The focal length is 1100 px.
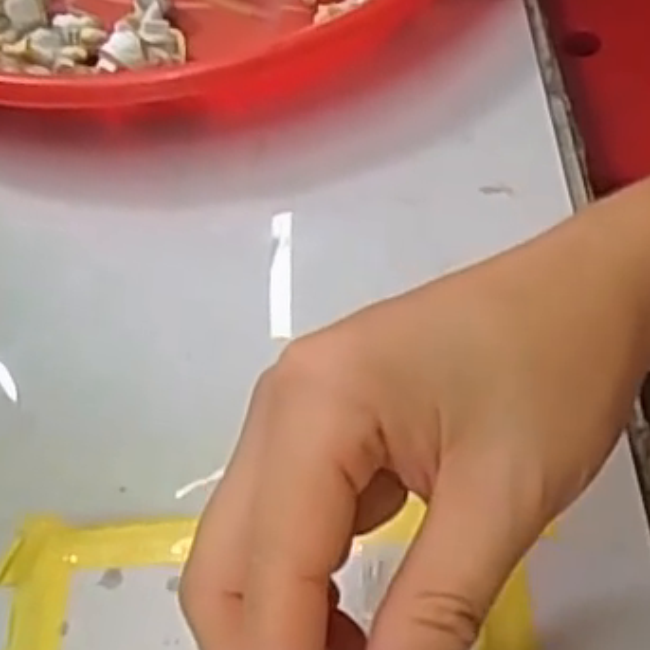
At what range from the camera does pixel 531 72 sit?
42.6 centimetres

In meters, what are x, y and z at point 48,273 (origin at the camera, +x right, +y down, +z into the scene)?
(-0.094, -0.017, 0.388)

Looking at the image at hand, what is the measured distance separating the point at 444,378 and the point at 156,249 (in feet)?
0.66

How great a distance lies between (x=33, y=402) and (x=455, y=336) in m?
0.19

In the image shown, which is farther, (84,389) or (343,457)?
(84,389)

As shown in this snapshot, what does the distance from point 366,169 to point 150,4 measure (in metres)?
0.13

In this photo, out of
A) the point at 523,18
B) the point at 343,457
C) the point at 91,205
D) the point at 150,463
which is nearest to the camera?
the point at 343,457

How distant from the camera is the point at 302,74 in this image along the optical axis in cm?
40.2

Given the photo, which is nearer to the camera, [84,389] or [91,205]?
[84,389]

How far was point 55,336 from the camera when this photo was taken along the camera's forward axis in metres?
0.37

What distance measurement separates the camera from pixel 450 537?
0.666 feet

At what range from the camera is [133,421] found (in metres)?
0.34

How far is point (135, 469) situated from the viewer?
32.7 cm

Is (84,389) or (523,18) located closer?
(84,389)

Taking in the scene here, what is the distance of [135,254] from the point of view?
0.39 metres

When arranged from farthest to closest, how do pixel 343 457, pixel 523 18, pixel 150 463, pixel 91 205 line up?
pixel 523 18
pixel 91 205
pixel 150 463
pixel 343 457

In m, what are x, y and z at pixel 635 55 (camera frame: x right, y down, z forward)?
(0.239, -0.206, 0.836)

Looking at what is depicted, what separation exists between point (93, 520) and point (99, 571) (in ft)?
0.07

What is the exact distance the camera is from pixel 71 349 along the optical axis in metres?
0.37

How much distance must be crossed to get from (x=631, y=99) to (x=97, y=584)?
65.1cm

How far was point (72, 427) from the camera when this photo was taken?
34.4 cm

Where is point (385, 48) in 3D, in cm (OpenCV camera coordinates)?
(2.3, -10.2, 41.0)
